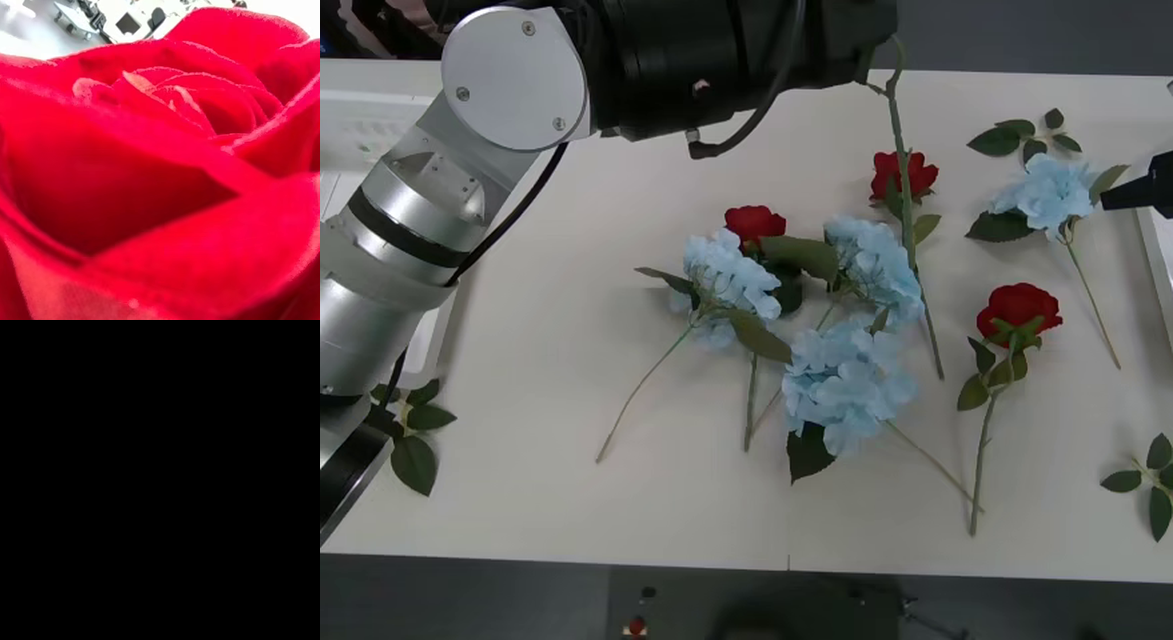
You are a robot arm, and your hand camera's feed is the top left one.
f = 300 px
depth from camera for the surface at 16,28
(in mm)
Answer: 3319mm
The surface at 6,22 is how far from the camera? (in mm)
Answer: 3248mm
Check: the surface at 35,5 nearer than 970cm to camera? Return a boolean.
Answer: True
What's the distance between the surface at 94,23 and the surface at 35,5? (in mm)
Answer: 3057mm
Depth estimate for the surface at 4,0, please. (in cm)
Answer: 357.9cm
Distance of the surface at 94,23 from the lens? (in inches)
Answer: 76.1in
